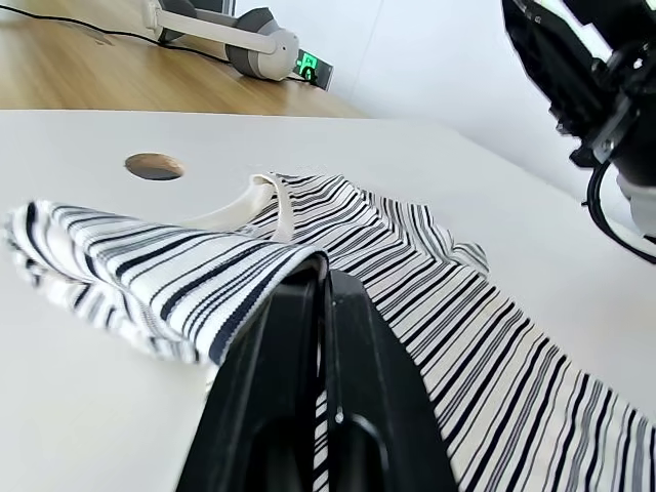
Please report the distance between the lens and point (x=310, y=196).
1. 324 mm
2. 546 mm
1
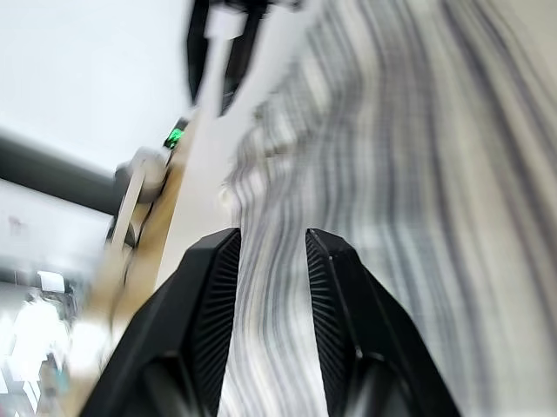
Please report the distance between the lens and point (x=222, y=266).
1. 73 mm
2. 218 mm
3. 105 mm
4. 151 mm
1
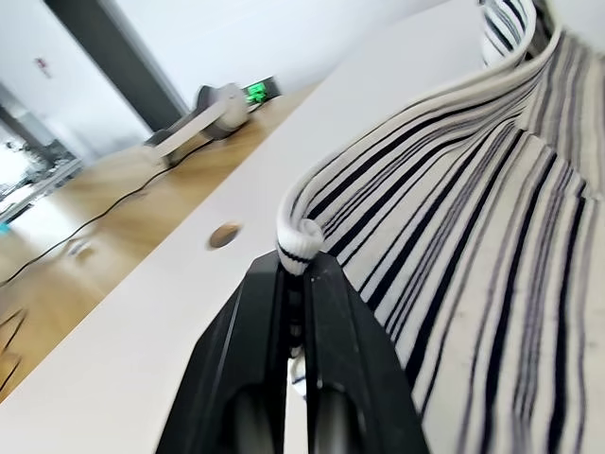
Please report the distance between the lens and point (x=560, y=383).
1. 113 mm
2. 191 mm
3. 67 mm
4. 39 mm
1
